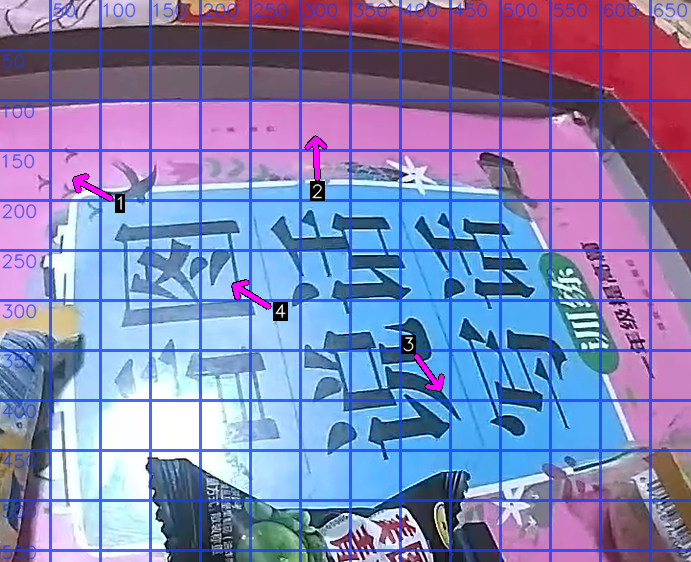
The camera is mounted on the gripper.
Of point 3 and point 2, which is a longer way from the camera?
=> point 2
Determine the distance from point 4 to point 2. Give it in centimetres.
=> ~7.8 cm
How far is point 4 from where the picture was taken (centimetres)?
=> ~17.1 cm
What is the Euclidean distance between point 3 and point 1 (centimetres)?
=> ~13.5 cm
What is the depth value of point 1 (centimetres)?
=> ~18.1 cm
